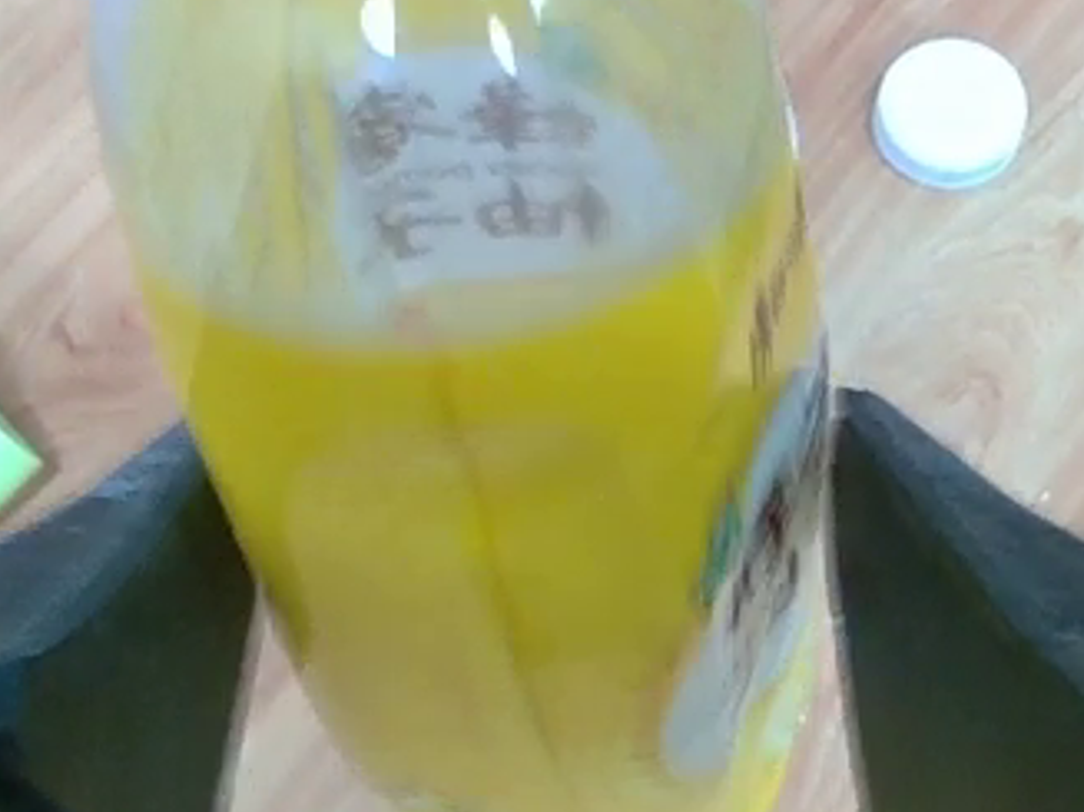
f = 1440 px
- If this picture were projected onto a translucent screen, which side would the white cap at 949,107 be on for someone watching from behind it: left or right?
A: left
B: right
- A: left
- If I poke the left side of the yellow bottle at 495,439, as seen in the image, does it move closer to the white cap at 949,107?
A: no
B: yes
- B: yes
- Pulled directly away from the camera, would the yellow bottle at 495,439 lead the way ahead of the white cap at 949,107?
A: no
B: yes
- A: no
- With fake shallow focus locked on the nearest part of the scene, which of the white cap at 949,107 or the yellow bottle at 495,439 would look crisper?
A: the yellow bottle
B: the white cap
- A: the yellow bottle
